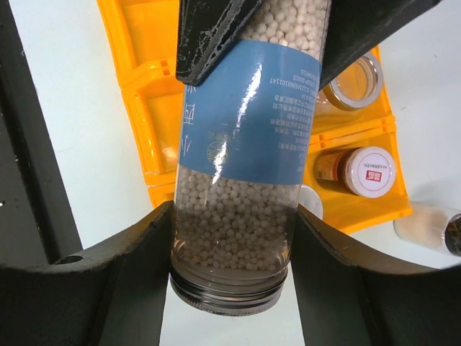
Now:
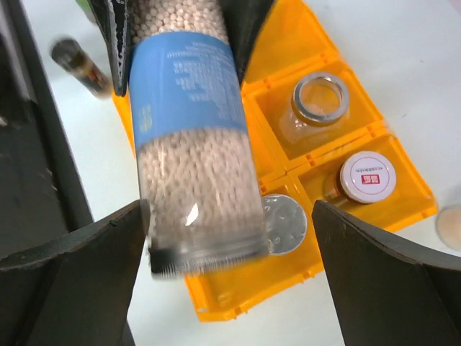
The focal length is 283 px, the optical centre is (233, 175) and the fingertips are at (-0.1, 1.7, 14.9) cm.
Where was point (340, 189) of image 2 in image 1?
[340, 176]
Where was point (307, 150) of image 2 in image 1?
[321, 129]
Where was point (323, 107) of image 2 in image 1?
[352, 91]
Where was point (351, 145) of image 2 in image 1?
[362, 134]
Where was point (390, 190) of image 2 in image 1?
[386, 190]
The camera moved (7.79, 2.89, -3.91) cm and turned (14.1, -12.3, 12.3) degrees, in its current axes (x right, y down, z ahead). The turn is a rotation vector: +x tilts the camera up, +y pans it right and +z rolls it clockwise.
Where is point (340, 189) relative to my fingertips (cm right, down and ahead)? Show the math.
Same point in image 1: (340, 176)
Lens distortion: small
With the camera's turn undone = (340, 176) rotated by (-14.1, 12.3, -12.3) degrees = (426, 217)
Disparity in x = 426 - 340 = 86 px
Pixels from centre = 426 - 233 = 193 px
Depth = (focal length * move right - pixels from centre * move ahead) / disparity = (283 * 7.79 - 193 * (-3.91)) / 86 = (2204.57 - (-754.63)) / 86 = 2959.2 / 86 = 34.4 cm
Right of the camera = (x - centre x) * depth / focal length = (340 - 233) * 34.4 / 283 = 13.0 cm
Down from the camera = (y - centre y) * depth / focal length = (189 - 175) * 34.4 / 283 = 1.7 cm
From the fingertips = (right, down, depth) - fingertips = (13.0, 1.7, 34.4) - (-0.1, 1.7, 14.9) = (13.1, 0.0, 19.5) cm
If I closed now, would that point be between the fingertips? no
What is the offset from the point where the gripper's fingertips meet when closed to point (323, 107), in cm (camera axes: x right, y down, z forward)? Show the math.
Same point in image 1: (352, 91)
Lens distortion: small
With the camera's turn undone = (352, 91) rotated by (-14.1, 12.3, -12.3) degrees = (407, 126)
Disparity in x = 407 - 323 = 84 px
Pixels from centre = 407 - 233 = 174 px
Depth = (focal length * move right - pixels from centre * move ahead) / disparity = (283 * 7.79 - 174 * (-3.91)) / 84 = (2204.57 - (-680.34)) / 84 = 2884.91 / 84 = 34.3 cm
Right of the camera = (x - centre x) * depth / focal length = (323 - 233) * 34.3 / 283 = 10.9 cm
Down from the camera = (y - centre y) * depth / focal length = (107 - 175) * 34.3 / 283 = -8.2 cm
From the fingertips = (right, down, depth) - fingertips = (10.9, -8.2, 34.3) - (-0.1, 1.7, 14.9) = (11.0, -9.9, 19.4) cm
If I closed now, would that point be between the fingertips? no
